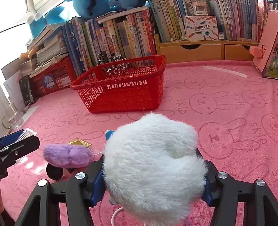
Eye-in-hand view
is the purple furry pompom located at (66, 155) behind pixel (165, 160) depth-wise Yes
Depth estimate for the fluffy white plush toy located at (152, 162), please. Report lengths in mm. About 74 millimetres
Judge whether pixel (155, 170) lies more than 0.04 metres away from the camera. Yes
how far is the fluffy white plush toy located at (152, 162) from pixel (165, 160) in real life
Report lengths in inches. About 0.3 inches
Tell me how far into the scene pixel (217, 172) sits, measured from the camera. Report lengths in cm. About 7.5 centimetres
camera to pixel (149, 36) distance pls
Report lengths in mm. About 438 millimetres
